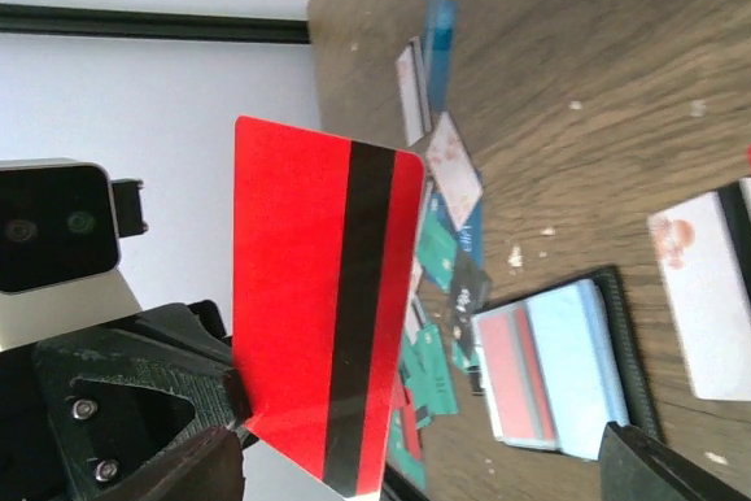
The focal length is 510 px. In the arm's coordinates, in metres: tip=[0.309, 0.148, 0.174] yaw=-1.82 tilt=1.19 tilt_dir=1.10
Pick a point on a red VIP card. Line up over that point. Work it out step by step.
Red VIP card: at (327, 205)
Spot straight below the gripper: right of the image
Offset right in the image ≈ -0.026 m
Offset up in the image ≈ 0.044 m
Image right, in the arm's axes = (cos(yaw), sin(yaw)) = (cos(-1.82), sin(-1.82)) = (-0.247, -0.969)
Image up, in the arm's axes = (-sin(yaw), cos(yaw)) = (0.969, -0.247)
Move = offset right * image right + offset up * image up = -0.026 * (-0.247, -0.969) + 0.044 * (0.969, -0.247) = (0.049, 0.014) m
Target = tip + move = (0.309, 0.148) + (0.049, 0.014) = (0.358, 0.162) m
Distance to move = sqrt(0.049^2 + 0.014^2) = 0.051 m
Lined up before moving (within 0.02 m)? 0.051 >= 0.02, so no
